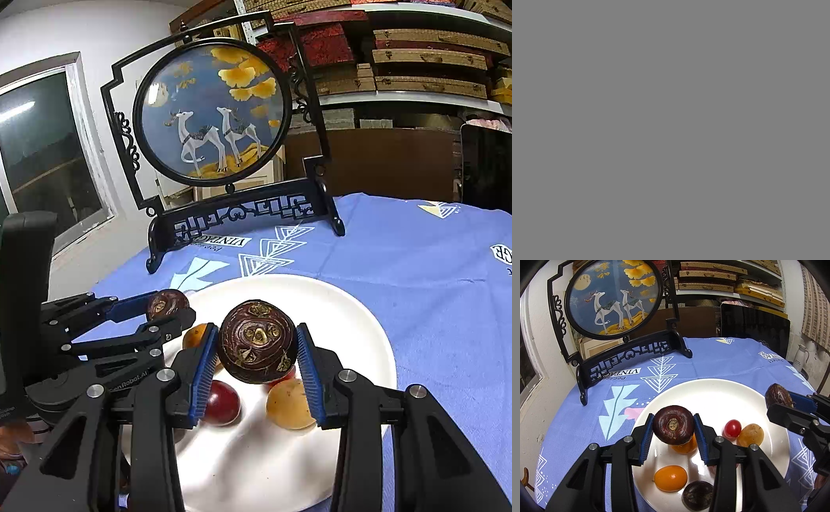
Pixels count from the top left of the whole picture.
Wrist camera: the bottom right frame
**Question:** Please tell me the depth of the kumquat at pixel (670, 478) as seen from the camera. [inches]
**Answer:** 4.2 inches

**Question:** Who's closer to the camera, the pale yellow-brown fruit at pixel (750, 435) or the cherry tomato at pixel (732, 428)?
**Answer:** The pale yellow-brown fruit

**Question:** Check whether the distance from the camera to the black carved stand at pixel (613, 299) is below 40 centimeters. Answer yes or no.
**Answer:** Yes

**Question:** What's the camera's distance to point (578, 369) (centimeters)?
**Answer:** 26.7 centimeters

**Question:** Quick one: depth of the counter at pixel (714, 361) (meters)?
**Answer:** 0.370 meters

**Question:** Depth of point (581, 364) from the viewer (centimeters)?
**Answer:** 27.6 centimeters

